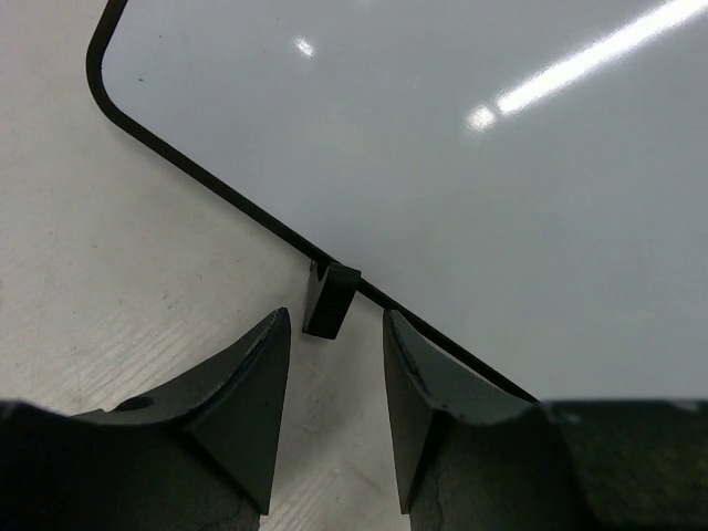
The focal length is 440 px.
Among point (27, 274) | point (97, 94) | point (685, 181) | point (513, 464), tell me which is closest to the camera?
point (513, 464)

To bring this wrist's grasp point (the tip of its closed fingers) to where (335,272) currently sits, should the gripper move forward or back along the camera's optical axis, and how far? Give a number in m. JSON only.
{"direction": "forward", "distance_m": 0.021}

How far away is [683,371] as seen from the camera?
0.876 ft

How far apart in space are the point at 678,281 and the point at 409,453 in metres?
0.293

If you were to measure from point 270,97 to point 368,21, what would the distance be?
0.289 ft

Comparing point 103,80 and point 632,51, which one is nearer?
point 103,80

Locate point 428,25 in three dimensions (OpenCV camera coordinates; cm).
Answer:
(4.9, -15.6, 27.6)

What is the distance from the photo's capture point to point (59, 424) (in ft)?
0.125

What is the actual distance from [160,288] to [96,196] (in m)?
0.048

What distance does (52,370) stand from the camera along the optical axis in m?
0.162

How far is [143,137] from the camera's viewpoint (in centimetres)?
19.6

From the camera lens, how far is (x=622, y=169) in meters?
0.301

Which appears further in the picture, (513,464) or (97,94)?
(97,94)

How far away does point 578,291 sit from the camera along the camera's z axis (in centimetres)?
25.8

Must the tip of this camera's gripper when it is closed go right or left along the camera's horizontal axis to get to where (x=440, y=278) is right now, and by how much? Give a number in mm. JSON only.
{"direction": "right", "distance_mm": 52}

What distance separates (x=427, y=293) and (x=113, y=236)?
14.8 centimetres

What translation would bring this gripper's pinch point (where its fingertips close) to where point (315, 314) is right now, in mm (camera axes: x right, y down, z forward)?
(-10, 1, 27)

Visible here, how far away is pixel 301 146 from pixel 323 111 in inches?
1.05

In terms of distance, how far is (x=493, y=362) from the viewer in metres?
0.225

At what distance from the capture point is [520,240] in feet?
0.834

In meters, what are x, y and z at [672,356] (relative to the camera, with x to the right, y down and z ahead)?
(0.200, 0.054, 0.268)

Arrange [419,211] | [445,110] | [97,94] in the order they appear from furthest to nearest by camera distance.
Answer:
[445,110] → [419,211] → [97,94]

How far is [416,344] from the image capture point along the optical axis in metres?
0.108

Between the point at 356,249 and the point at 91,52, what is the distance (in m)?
0.153

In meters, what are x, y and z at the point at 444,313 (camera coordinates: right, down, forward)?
(0.047, 0.022, 0.224)

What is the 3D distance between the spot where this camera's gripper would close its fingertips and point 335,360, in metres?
0.054

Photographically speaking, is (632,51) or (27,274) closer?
(27,274)
